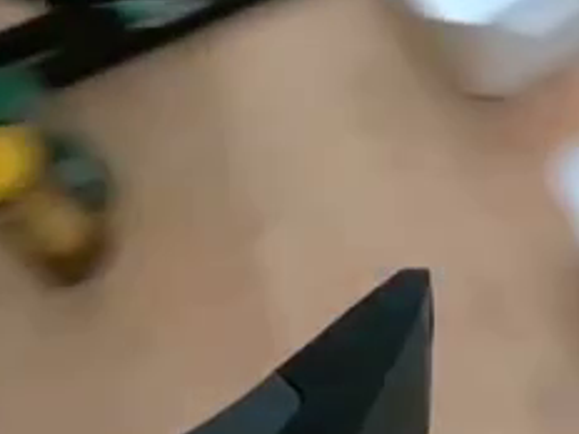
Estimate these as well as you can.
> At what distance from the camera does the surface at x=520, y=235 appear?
46.8 cm.
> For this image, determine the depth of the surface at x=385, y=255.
49.2 cm.
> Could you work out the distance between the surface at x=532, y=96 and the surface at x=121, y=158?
29.4 cm.
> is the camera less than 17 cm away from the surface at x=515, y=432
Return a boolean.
False
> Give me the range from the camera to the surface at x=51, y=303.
55.8 cm.
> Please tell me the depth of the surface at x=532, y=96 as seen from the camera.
51.7 cm.
